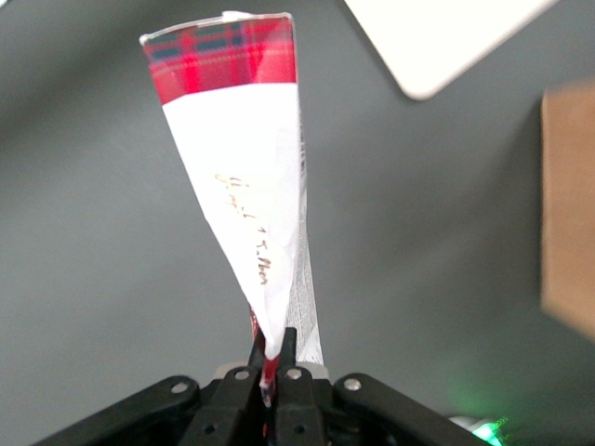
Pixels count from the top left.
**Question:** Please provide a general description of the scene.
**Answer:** A black gripper holds a thin, mostly white wrapper or packet with a red plaid band and gold lettering above a plain grey surface. Part of a white object with a rounded corner is visible at the top, and part of a brown object is visible at the right edge. A green light glows near the lower right corner.

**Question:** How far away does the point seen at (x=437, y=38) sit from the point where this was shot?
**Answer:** Approx. 52.2 cm.

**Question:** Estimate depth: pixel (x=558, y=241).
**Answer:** Approx. 56.4 cm.

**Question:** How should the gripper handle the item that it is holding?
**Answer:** It should use a light grip, as the item appears thin and could crease easily.

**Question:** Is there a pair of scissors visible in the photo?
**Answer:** No, there is no pair of scissors visible in the photo.

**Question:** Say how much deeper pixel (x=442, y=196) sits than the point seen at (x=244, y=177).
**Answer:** Approx. 45.3 cm.

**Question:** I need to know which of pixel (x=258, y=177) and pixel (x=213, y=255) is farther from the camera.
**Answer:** Pixel (x=213, y=255).

